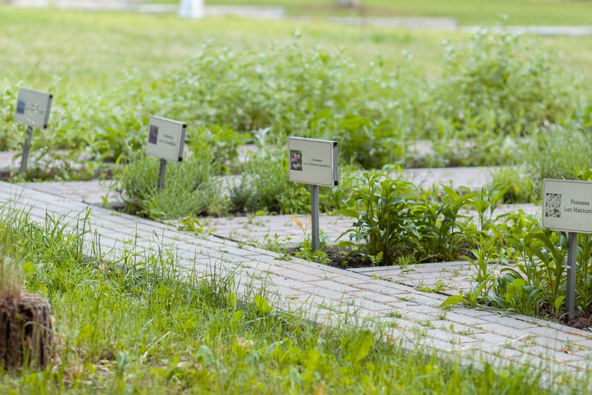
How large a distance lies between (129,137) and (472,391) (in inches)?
374

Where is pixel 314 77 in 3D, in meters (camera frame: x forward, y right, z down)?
(20.30, 0.16, -1.06)

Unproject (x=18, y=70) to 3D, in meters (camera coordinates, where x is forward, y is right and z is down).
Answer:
(29.67, -3.58, -1.63)

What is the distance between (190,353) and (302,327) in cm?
84

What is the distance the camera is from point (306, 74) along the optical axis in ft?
66.2

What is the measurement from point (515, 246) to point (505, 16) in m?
11.9

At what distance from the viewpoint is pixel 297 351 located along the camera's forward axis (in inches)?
330

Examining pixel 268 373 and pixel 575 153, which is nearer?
pixel 268 373

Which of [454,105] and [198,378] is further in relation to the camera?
[454,105]

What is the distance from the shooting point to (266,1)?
65.4m

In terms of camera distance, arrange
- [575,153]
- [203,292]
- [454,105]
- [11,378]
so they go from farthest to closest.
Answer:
1. [454,105]
2. [575,153]
3. [203,292]
4. [11,378]

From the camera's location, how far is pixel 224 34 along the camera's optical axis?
43.6 meters

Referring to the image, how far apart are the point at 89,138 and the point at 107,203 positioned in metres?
3.45

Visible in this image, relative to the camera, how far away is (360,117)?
17.8m

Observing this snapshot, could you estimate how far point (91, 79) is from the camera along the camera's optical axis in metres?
28.7

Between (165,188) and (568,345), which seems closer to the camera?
(568,345)

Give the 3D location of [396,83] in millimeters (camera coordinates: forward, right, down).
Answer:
(21543, 939, -1066)

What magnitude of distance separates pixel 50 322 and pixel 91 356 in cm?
30

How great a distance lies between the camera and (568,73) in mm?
30864

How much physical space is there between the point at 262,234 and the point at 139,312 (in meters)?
3.97

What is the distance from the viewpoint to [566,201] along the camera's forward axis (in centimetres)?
949

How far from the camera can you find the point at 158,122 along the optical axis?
1404 cm

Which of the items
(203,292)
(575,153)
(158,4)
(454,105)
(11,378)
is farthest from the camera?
(158,4)
